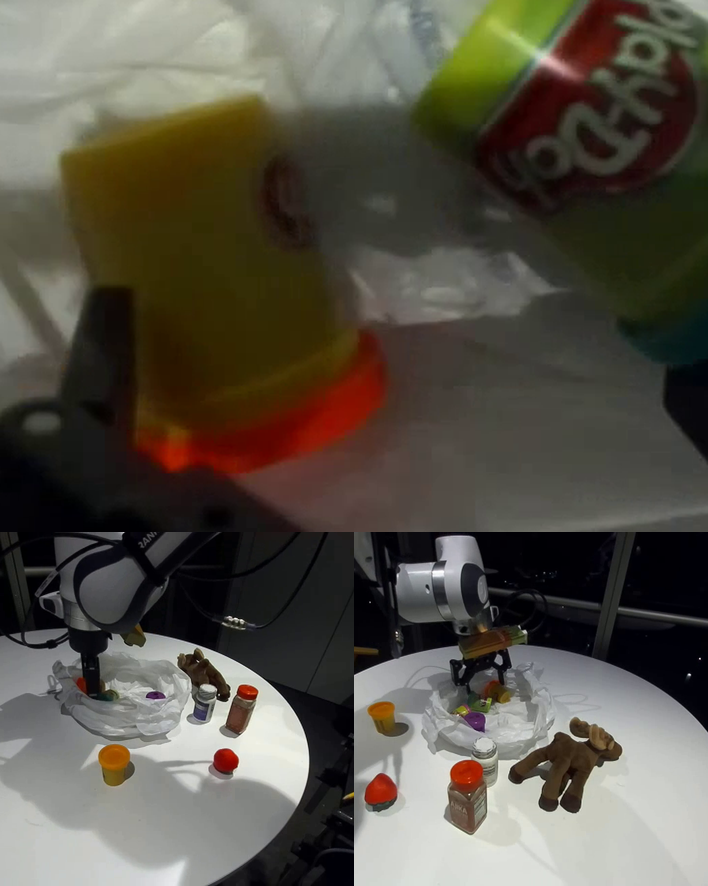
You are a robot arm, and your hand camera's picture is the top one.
the spot at (492,515) range from camera: 17.4 cm.
the orange lid near (309,418) camera range: 16.5 cm.
direct distance the orange lid near (309,418)–the spot at (308,426): 0.1 cm.
lens-to-spot at (117,113) distance: 18.0 cm.
the spot at (291,318) z distance from camera: 16.4 cm.
the spot at (476,284) → the spot at (117,113) length: 7.5 cm.
